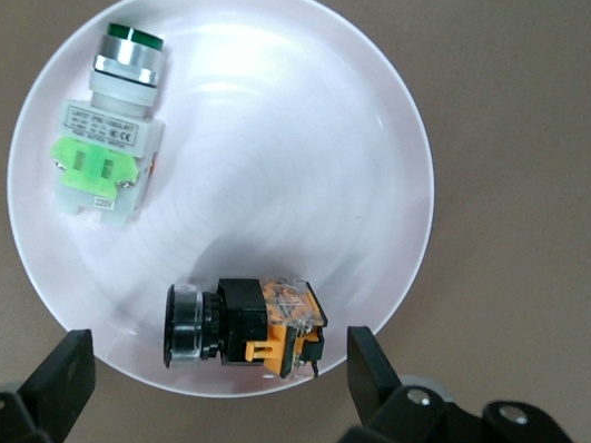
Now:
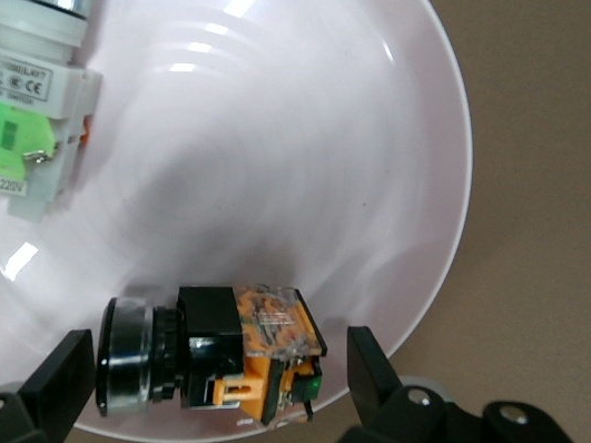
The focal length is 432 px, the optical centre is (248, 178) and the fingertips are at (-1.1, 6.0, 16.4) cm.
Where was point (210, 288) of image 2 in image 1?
[242, 280]
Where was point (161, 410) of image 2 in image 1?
[208, 365]
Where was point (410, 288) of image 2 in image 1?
[392, 281]
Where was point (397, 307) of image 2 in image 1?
[383, 295]
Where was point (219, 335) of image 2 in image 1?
[250, 311]
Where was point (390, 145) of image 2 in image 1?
[376, 174]
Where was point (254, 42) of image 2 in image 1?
[274, 99]
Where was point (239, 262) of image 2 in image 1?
[264, 260]
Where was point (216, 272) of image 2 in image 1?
[246, 267]
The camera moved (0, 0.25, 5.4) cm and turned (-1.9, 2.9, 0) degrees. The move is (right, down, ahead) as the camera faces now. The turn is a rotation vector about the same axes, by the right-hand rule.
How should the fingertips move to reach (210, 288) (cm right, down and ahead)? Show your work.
Match in image 1: (242, 280)
Lens distortion: small
With the camera's turn undone = (242, 280) rotated by (1.9, -2.9, 0) degrees = (220, 265)
Parallax in y = 265 - 288 = -23 px
Pixels from centre = 265 - 178 = 87 px
Depth = (focal length × move down - pixels from centre × move ahead) / parallax = (432 × 0.25 - 87 × 5.4) / (-23) = (108 - 469.8) / (-23) = -361.8 / (-23) = 15.7 cm
Right of the camera = (x - centre x) × depth / focal length = (210 - 248) × 15.7 / 432 = -1.4 cm
Down from the camera = (y - centre y) × depth / focal length = (288 - 178) × 15.7 / 432 = 4.0 cm
From the fingertips = (right, down, depth) - fingertips = (-1.4, 4.0, 15.7) - (-1.1, 6.0, 16.4) = (-0.3, -2.0, -0.7) cm
Between the fingers? no
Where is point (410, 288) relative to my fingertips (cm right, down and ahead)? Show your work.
Match in image 1: (392, 281)
Lens distortion: small
With the camera's turn undone = (392, 281) rotated by (1.9, -2.9, 0) degrees = (367, 265)
Parallax in x = 367 - 410 = -43 px
Pixels from centre = 367 - 248 = 119 px
Depth = (focal length × move right - pixels from centre × move ahead) / parallax = (432 × 0 - 119 × 5.4) / (-43) = (0 - 642.6) / (-43) = -642.6 / (-43) = 14.9 cm
Right of the camera = (x - centre x) × depth / focal length = (410 - 248) × 14.9 / 432 = 5.6 cm
Down from the camera = (y - centre y) × depth / focal length = (288 - 178) × 14.9 / 432 = 3.8 cm
From the fingertips = (right, down, depth) - fingertips = (5.6, 3.8, 14.9) - (-1.1, 6.0, 16.4) = (6.7, -2.2, -1.5) cm
Between the fingers? no
